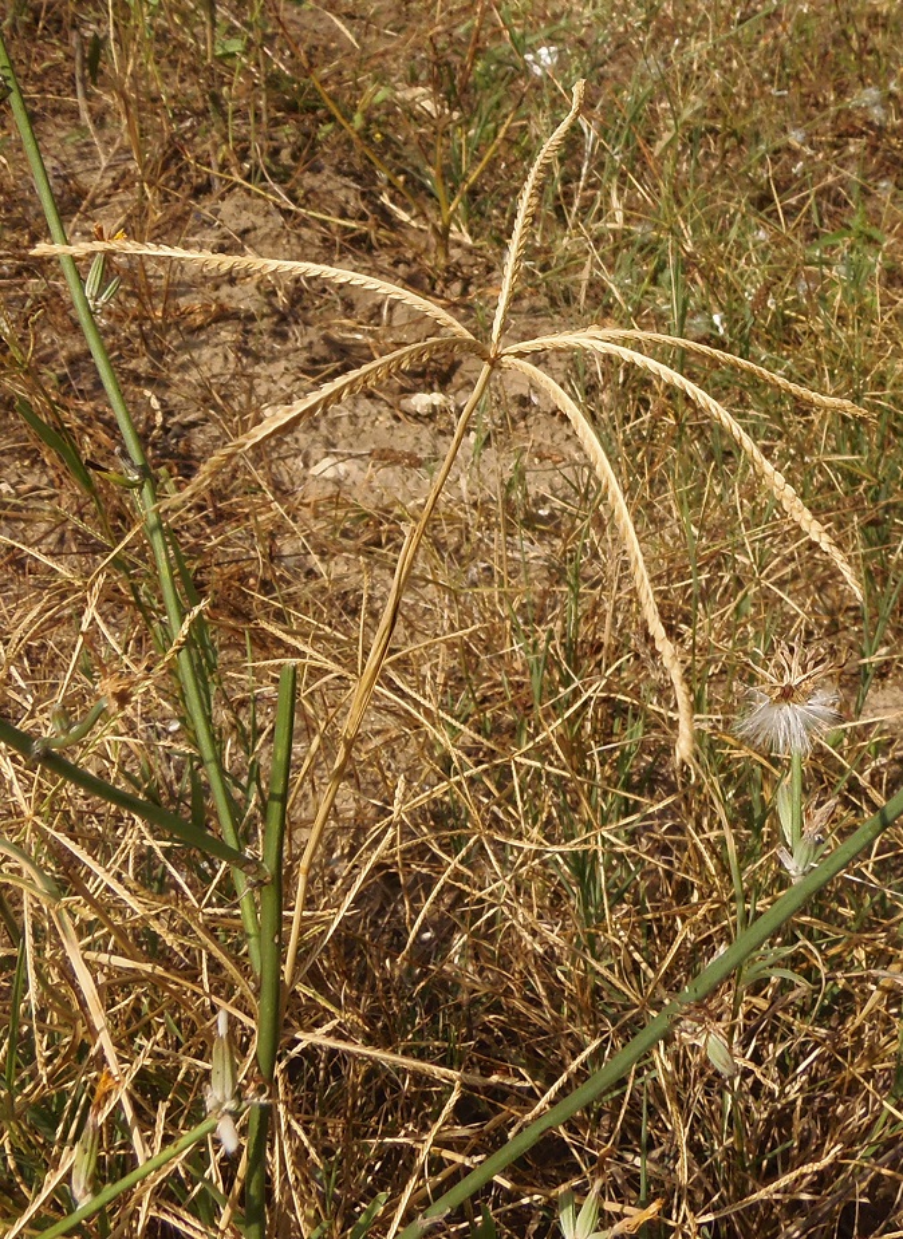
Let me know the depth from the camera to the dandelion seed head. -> around 30.2 cm
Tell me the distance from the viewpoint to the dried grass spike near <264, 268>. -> around 22.4 cm
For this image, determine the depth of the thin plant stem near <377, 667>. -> around 23.4 cm
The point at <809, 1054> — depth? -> around 36.5 cm
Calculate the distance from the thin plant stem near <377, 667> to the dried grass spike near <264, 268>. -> around 4.9 cm
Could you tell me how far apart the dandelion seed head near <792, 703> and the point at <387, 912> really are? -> around 12.8 cm
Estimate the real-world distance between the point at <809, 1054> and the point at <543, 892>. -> around 6.0 cm
